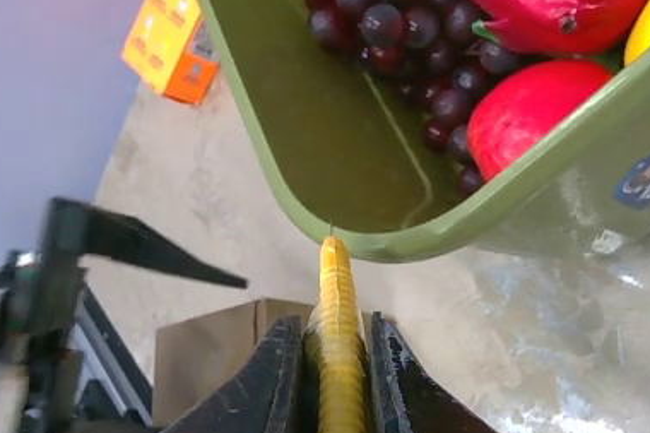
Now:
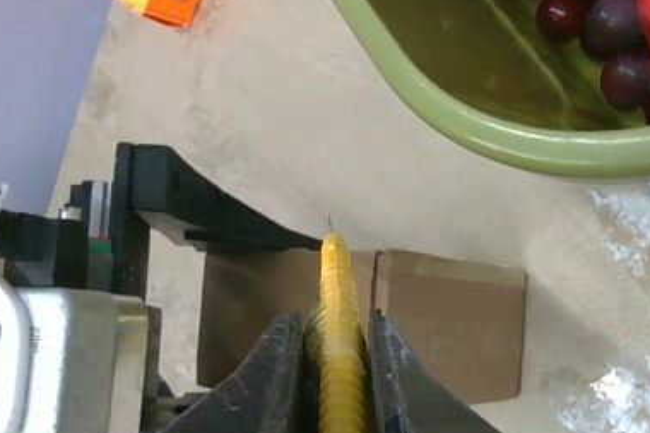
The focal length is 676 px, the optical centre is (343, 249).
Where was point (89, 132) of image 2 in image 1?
[115, 182]
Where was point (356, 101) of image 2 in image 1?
hidden
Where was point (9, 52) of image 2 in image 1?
[54, 114]
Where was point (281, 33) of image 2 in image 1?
hidden
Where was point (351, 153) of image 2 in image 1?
hidden
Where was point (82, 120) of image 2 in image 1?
[110, 172]
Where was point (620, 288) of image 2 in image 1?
[486, 335]
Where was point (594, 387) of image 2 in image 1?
hidden
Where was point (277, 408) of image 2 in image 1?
on the gripper
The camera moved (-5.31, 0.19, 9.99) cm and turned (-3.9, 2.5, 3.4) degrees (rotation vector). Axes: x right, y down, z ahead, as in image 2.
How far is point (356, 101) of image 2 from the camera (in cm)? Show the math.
Match in image 1: hidden, so can't triangulate
Depth ≈ 39.8 cm
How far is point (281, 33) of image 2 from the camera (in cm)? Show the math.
Match in image 1: hidden, so can't triangulate
Depth ≈ 44.5 cm
